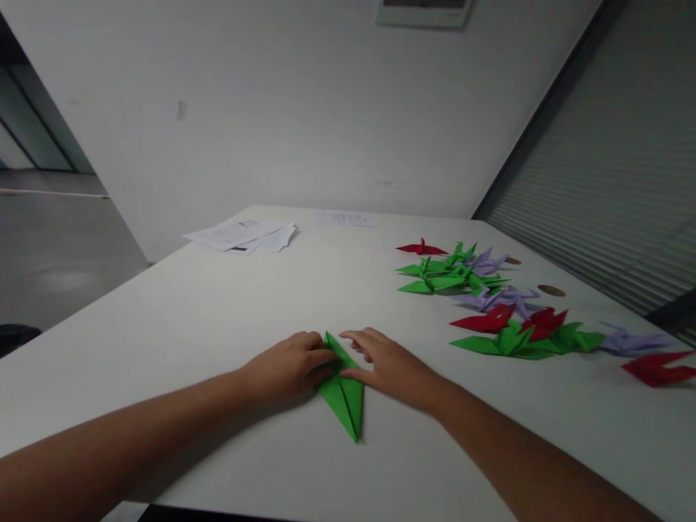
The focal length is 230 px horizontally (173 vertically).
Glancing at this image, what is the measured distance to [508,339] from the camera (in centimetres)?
42.7

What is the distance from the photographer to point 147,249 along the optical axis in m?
1.296

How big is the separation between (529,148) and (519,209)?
32.1 cm

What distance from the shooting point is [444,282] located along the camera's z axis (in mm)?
563

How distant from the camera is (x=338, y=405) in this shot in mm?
302

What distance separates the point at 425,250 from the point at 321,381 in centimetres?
57.2

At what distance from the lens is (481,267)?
706mm

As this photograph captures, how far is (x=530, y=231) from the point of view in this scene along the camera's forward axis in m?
0.938

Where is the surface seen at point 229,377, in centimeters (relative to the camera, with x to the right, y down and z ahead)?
(-14.3, 18.4, 26.1)

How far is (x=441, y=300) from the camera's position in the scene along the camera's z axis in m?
0.537

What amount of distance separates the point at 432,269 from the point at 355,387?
43.4 cm

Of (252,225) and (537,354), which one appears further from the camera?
(252,225)

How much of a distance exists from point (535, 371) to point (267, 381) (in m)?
0.412

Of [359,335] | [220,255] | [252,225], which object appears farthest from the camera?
[252,225]

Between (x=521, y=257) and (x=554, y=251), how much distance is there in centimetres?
9.1

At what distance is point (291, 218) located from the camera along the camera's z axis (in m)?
0.918

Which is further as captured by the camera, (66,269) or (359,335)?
(66,269)

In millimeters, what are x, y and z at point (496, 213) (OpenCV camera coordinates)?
(672, -287, 1126)

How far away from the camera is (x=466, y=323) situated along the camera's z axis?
0.473m

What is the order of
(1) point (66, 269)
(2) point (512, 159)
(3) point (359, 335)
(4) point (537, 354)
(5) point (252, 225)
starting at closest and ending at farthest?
(3) point (359, 335) < (4) point (537, 354) < (5) point (252, 225) < (2) point (512, 159) < (1) point (66, 269)

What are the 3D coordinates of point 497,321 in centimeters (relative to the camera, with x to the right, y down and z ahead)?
(27.8, 15.0, 46.3)

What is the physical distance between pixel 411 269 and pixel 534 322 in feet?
0.908
